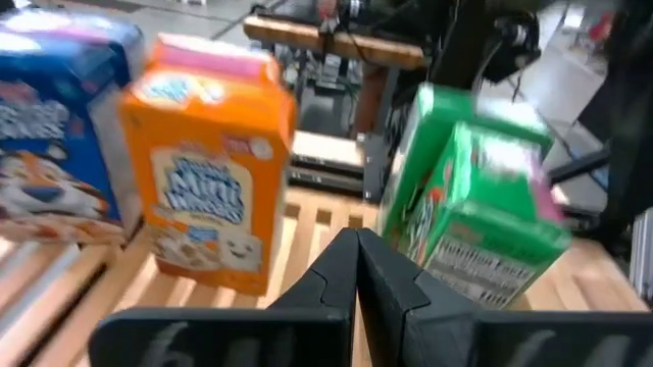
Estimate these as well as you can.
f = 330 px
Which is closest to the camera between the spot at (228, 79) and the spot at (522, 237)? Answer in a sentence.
Pretty sure it's the spot at (522, 237).

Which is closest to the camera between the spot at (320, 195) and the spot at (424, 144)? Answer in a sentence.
Pretty sure it's the spot at (424, 144).

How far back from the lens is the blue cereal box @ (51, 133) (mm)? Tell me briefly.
Close to 172 millimeters.

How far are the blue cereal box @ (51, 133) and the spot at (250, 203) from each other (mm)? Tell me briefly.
Around 113 millimeters, point to point.

